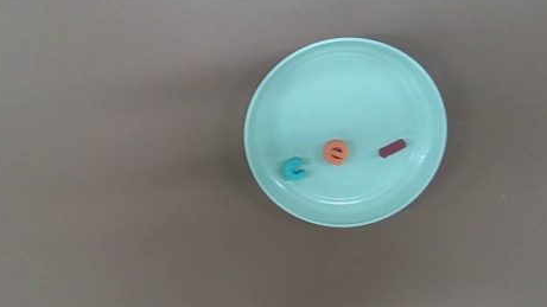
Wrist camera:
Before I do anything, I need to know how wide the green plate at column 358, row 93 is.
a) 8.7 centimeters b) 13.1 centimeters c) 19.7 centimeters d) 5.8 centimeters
c
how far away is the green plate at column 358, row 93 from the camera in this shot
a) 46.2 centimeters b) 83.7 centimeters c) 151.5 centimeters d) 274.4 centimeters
a
